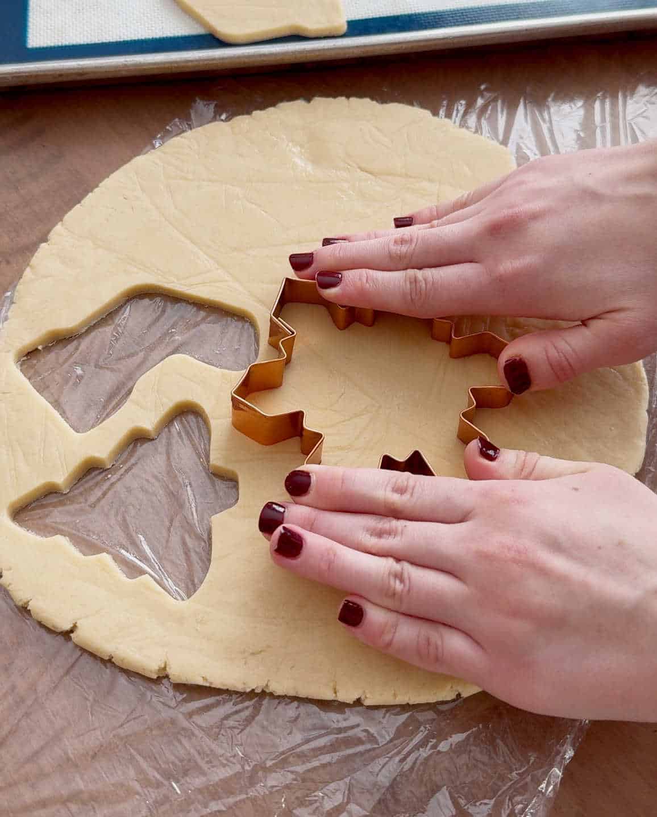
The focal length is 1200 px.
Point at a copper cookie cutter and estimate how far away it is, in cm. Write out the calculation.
Location: (341, 322)
Opposite edges: (243, 378), (511, 393)
Size in pixels = √((511 - 243)² + (393 - 378)²) = 268 px
Real size ≈ 10.0 cm
Depth = focal length × real size / size in pixels = 1200 × 10.0 / 268 = 44.8 cm
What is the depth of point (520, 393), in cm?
44.2
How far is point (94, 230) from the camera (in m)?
0.497
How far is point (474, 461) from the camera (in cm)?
41.8
